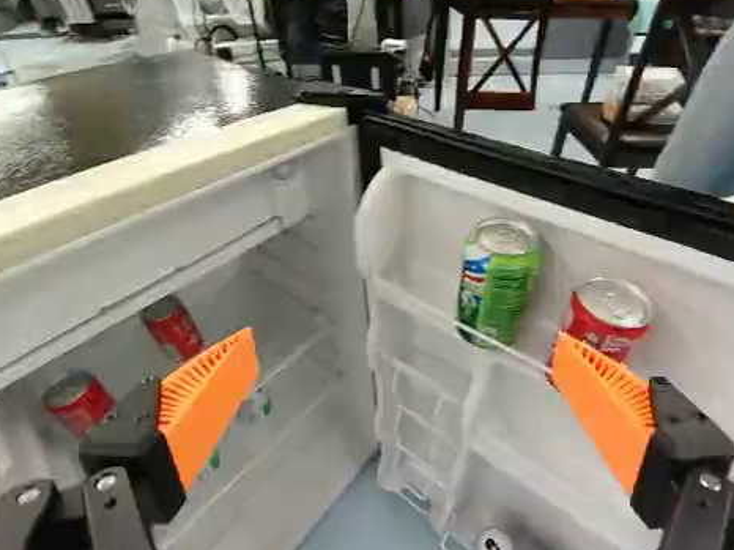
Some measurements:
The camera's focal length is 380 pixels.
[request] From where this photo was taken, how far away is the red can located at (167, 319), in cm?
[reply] 55.8 cm
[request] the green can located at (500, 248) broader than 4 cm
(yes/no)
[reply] yes
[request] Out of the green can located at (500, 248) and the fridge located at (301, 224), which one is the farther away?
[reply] the fridge
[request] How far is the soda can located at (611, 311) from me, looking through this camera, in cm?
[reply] 28.6 cm
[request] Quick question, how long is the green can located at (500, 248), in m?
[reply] 0.100 m
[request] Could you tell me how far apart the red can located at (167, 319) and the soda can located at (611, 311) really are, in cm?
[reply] 58.5 cm
